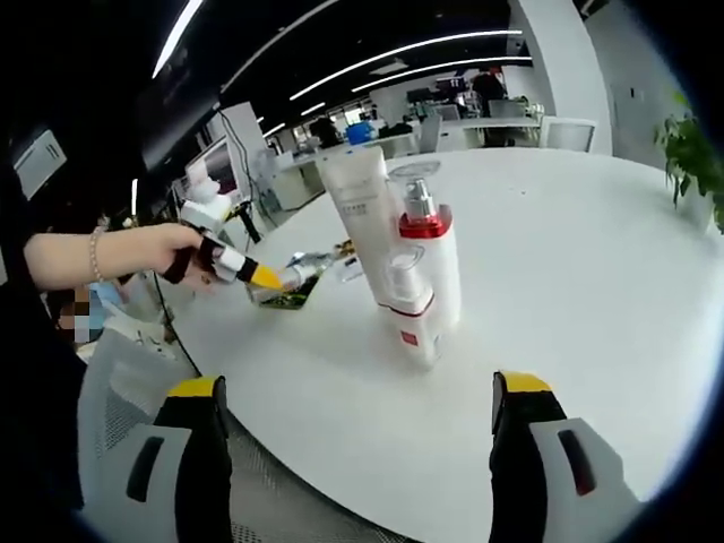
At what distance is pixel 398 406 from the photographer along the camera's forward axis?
18.8cm

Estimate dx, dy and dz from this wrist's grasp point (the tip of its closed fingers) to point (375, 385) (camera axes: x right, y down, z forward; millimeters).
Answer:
(5, 54, 87)

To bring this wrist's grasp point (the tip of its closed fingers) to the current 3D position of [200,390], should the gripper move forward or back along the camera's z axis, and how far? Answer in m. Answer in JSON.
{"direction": "back", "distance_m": 0.052}

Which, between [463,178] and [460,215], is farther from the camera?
[463,178]

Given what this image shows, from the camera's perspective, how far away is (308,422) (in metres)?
0.199

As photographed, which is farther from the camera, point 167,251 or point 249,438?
point 167,251

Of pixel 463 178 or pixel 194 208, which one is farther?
pixel 463 178

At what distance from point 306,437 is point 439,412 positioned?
0.126 metres

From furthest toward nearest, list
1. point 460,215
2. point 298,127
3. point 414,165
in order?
point 298,127, point 414,165, point 460,215

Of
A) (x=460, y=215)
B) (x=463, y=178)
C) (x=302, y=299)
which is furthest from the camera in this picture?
(x=463, y=178)

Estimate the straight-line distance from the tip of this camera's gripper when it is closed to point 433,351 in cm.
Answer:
8.6

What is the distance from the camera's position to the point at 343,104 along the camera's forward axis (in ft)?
14.851

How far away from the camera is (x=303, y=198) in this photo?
152.62 inches

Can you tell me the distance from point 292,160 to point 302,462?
4.065m

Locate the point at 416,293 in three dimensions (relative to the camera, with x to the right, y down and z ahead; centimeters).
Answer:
(3.9, 1.4, 15.8)

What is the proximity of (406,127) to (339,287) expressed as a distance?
253.0 centimetres

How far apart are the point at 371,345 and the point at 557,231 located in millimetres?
345

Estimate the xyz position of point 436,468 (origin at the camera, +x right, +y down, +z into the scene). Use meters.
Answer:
(0.059, 0.150, 0.130)

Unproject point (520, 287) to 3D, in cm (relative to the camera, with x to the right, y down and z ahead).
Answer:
(19.5, 1.8, 24.0)

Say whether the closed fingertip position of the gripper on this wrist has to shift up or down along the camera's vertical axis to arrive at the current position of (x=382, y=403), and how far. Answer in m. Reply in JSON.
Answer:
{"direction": "down", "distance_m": 0.064}

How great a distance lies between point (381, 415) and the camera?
0.185 meters

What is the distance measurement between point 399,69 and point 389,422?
6.114 m

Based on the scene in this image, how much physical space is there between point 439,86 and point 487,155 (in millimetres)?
4713

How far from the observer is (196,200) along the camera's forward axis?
0.263m

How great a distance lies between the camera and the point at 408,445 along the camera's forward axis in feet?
0.508

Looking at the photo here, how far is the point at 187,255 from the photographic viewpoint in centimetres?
27.0

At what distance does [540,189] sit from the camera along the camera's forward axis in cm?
41.3
